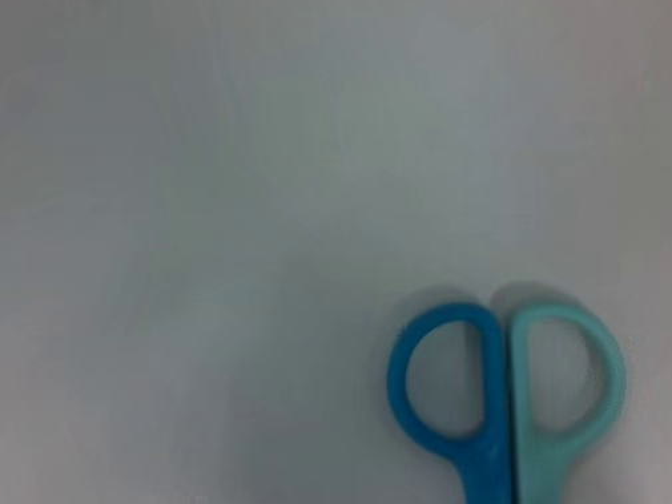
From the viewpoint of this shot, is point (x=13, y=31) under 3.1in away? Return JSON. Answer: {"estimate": false}
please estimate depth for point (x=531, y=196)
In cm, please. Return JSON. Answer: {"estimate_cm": 18.8}
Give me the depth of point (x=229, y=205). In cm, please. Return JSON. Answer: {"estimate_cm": 18.7}
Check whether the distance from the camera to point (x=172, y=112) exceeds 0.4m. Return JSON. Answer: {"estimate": false}
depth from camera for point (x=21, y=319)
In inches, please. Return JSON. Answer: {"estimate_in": 7.3}
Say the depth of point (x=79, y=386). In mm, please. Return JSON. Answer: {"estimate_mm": 185}
